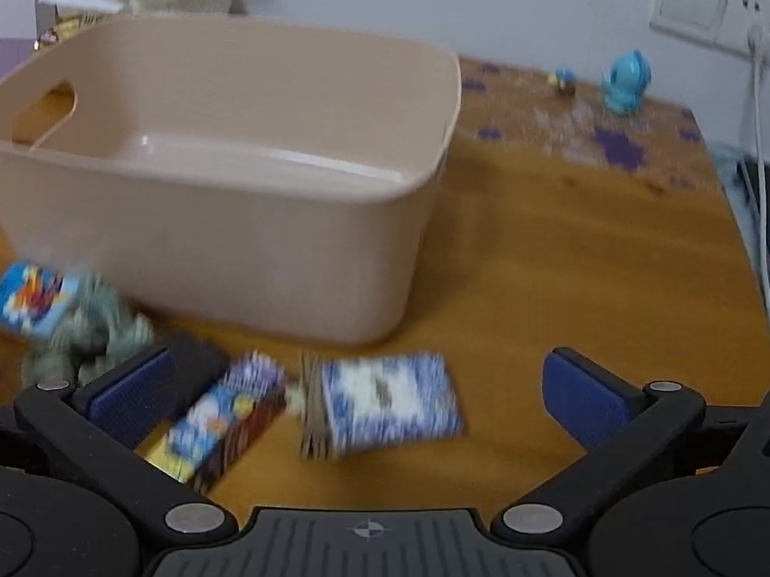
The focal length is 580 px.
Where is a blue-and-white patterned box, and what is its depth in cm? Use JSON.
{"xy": [390, 399], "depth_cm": 27.3}
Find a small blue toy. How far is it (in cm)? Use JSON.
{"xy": [629, 77], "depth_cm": 55.4}
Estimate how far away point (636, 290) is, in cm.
37.2
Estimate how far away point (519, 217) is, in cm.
43.0
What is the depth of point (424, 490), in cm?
25.7
